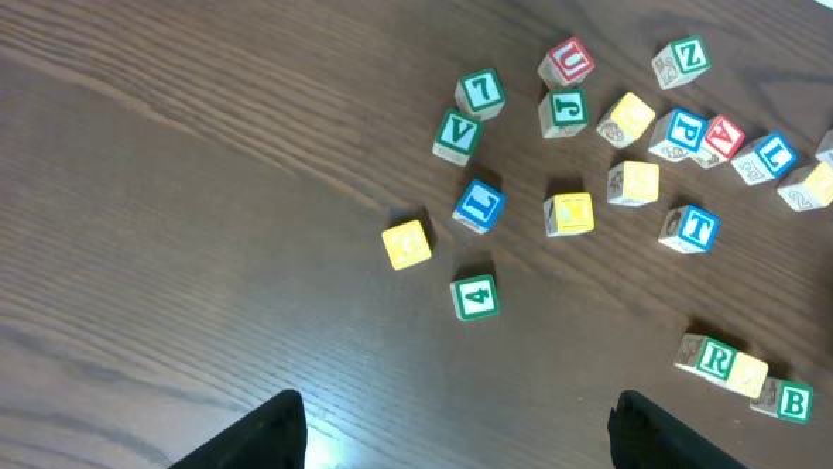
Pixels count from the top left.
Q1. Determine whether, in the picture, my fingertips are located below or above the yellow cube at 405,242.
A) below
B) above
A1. A

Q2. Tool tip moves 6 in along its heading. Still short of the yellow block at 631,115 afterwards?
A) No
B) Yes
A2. B

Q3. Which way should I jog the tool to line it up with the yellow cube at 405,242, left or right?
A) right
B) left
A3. B

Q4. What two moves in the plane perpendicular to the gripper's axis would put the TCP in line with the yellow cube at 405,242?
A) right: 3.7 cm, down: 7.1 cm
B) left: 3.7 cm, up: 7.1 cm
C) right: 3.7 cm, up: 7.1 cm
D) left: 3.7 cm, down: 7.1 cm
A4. D

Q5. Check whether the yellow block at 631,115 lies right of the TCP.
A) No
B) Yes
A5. B

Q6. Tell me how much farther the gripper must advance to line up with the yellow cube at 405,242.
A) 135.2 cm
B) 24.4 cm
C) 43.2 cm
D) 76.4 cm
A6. B

